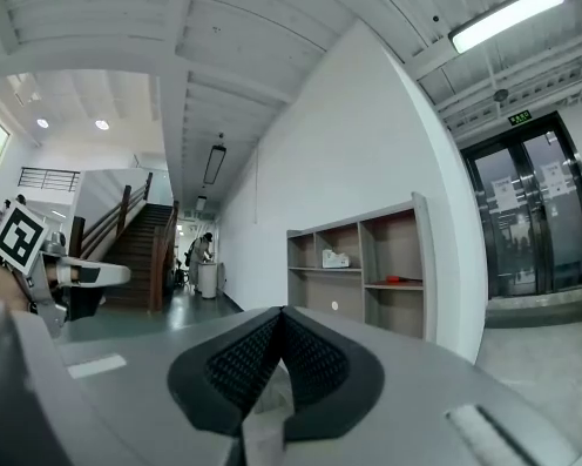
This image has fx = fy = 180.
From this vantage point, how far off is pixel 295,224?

It's about 144 cm away.

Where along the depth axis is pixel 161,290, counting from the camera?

224 cm from the camera.

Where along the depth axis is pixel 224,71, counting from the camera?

120 cm.

